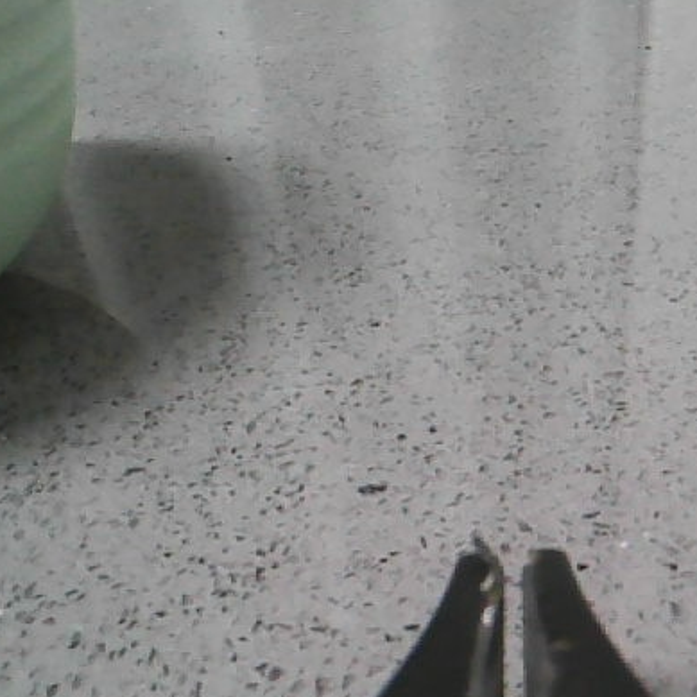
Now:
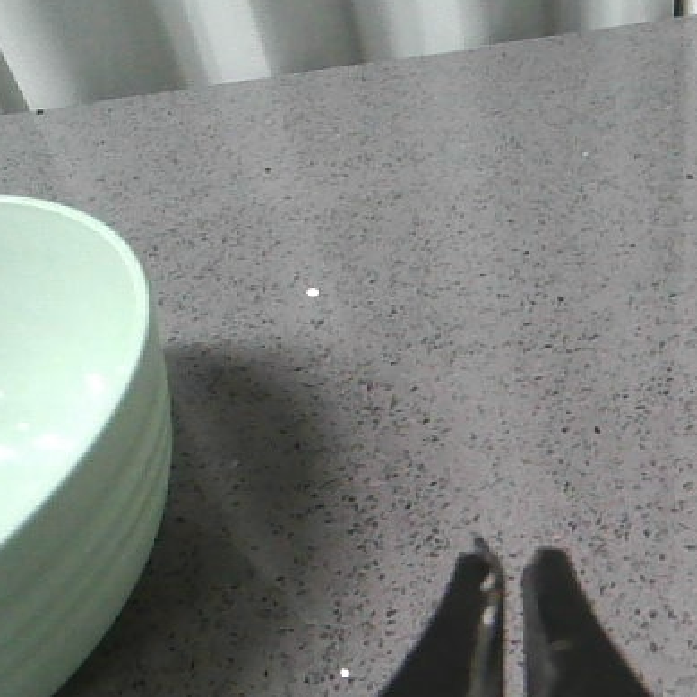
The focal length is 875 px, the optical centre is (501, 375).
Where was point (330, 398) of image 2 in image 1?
[259, 178]
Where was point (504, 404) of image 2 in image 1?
[442, 186]
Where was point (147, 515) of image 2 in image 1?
[32, 141]
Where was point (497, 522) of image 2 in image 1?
[423, 264]
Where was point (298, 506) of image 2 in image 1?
[211, 248]
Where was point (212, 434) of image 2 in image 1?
[127, 198]
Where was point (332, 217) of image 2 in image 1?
[282, 63]
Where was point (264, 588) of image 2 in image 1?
[163, 303]
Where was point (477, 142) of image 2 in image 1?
[438, 22]
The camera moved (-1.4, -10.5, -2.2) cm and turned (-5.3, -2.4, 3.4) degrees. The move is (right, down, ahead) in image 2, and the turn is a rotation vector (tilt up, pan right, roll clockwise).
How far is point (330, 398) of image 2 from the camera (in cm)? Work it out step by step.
In image 1: (259, 178)
Lens distortion: small
Corrected for the turn = (259, 178) rotated by (5.3, 2.4, -3.4) degrees = (279, 108)
Shift in y = 108 - 398 = -290 px
Pixels from centre = 108 - 375 = -267 px
Depth = (focal length * move down - pixels from centre * move ahead) / shift = (875 * (-10.5) - (-267) * (-2.2)) / (-290) = (-9187.5 - 587.4) / (-290) = -9774.9 / (-290) = 33.7 cm
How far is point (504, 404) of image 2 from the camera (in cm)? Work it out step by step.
In image 1: (442, 186)
Lens distortion: small
Corrected for the turn = (442, 186) rotated by (5.3, 2.4, -3.4) degrees = (464, 103)
Shift in y = 103 - 404 = -301 px
Pixels from centre = 103 - 375 = -272 px
Depth = (focal length * move down - pixels from centre * move ahead) / shift = (875 * (-10.5) - (-272) * (-2.2)) / (-301) = (-9187.5 - 598.4) / (-301) = -9785.9 / (-301) = 32.5 cm
